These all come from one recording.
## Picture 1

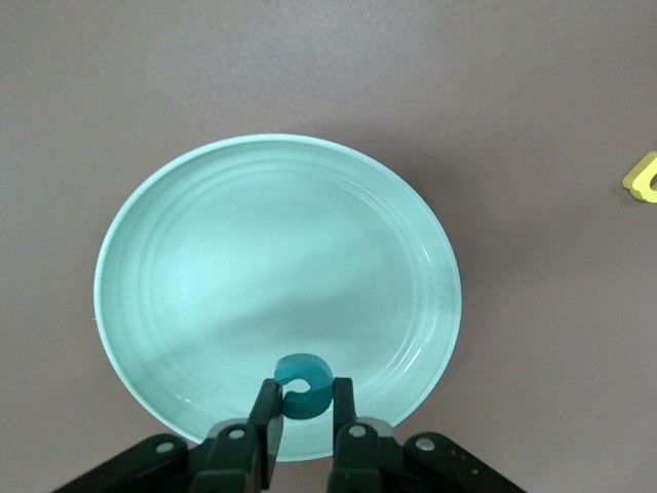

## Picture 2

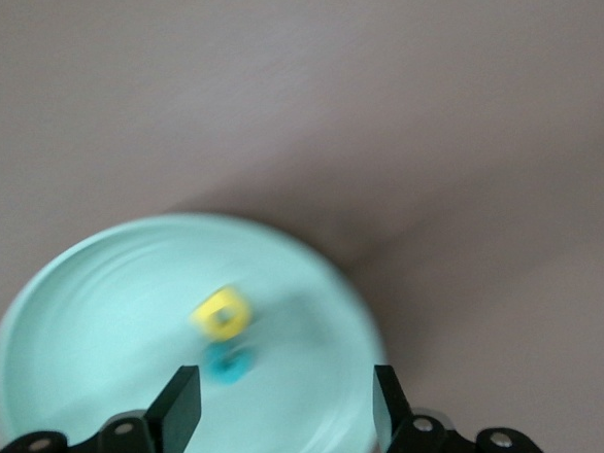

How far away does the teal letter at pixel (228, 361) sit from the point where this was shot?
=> 22.2 cm.
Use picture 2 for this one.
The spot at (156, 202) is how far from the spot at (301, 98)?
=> 9.3 cm.
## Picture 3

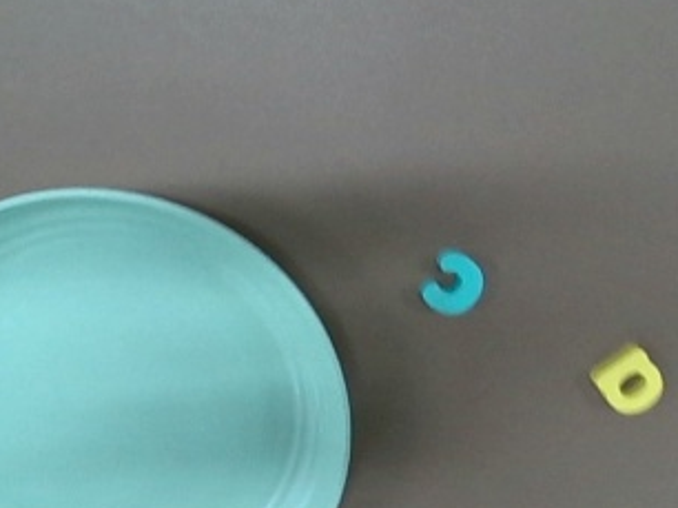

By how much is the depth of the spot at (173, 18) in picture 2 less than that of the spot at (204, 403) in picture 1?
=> 4.7 cm.
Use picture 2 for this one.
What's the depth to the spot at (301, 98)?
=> 20.3 cm.
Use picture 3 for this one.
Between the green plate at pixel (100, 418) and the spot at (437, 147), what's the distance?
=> 17.6 cm.
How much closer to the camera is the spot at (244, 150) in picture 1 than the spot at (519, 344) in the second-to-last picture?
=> 4.1 cm.
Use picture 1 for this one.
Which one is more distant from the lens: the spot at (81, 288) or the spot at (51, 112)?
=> The spot at (81, 288).
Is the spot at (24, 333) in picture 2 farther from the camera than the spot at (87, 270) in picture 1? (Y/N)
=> N.
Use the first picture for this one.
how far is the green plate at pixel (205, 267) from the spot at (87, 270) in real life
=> 7.1 cm.
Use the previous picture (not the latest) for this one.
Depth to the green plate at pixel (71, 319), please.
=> 21.0 cm.
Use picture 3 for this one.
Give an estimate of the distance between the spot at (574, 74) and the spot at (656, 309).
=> 10.5 cm.
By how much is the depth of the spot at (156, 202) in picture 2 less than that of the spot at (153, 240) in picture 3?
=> 12.1 cm.
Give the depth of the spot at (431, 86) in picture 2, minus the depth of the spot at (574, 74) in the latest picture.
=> -13.4 cm.
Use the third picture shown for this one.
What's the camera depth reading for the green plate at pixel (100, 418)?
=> 35.1 cm.
